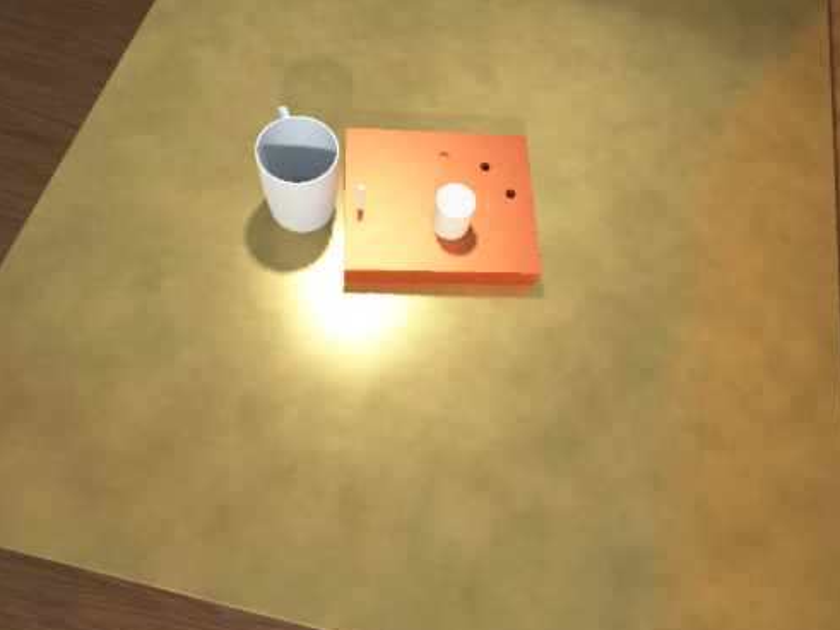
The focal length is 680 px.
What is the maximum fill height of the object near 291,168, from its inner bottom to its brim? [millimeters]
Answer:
roughly 104 mm
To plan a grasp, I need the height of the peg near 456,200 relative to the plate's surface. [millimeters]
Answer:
roughly 46 mm
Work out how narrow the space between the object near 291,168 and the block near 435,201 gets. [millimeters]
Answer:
roughly 8 mm
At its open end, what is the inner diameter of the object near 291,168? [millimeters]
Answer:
roughly 78 mm
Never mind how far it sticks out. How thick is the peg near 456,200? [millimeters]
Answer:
roughly 41 mm
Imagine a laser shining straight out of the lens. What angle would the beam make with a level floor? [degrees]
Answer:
roughly 68 deg
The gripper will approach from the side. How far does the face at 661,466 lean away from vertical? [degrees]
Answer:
roughly 90 deg
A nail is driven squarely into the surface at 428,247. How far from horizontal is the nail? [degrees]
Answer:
roughly 90 deg
